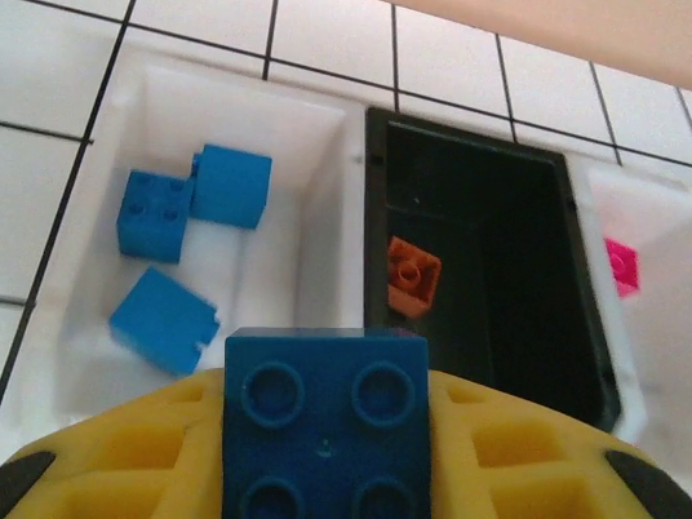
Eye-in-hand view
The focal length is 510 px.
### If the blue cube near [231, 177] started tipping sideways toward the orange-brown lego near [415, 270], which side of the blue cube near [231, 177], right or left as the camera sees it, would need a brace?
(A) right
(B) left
(A) right

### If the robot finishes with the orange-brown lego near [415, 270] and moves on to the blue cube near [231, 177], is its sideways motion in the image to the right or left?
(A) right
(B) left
(B) left

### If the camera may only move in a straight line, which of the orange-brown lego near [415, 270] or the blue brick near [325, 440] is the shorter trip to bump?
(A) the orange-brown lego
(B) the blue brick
(B) the blue brick

